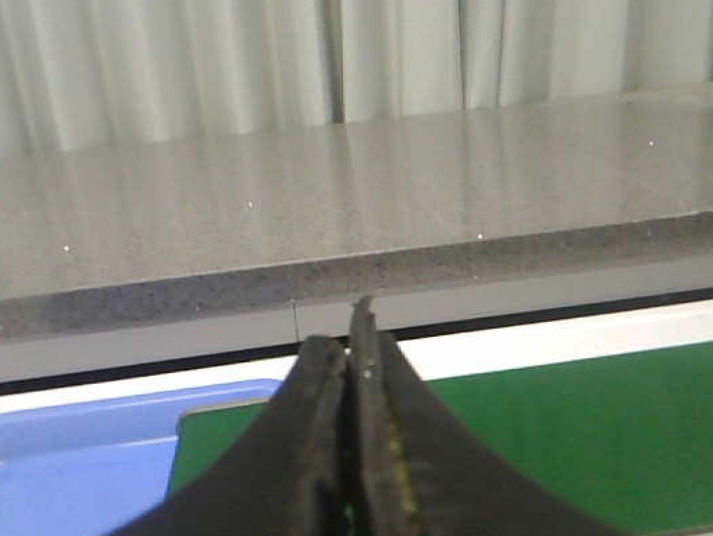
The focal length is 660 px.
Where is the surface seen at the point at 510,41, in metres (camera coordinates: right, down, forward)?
(0.273, -0.401, 1.152)

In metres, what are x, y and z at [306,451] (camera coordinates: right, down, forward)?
(-0.006, 0.022, 0.081)

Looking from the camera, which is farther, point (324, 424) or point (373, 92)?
point (373, 92)

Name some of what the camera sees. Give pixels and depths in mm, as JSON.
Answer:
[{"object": "blue tray", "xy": [38, 482], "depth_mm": 490}, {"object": "green conveyor belt", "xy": [563, 431], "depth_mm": 390}]

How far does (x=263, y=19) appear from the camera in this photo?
1106 mm

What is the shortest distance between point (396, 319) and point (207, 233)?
21.8 cm

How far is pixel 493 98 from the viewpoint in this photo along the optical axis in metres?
1.19

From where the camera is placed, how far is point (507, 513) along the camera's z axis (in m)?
0.07

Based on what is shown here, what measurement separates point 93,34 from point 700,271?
961mm

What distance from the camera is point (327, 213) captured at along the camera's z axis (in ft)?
2.31

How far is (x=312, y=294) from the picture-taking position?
1.972 ft

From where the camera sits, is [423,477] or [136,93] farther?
[136,93]

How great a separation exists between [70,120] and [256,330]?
2.356 ft

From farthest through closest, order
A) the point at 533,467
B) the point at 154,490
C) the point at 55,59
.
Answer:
the point at 55,59 > the point at 154,490 > the point at 533,467

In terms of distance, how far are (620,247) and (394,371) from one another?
55.6cm

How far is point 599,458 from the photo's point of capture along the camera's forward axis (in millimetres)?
368

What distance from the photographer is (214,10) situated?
1070 millimetres

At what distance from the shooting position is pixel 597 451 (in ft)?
1.22
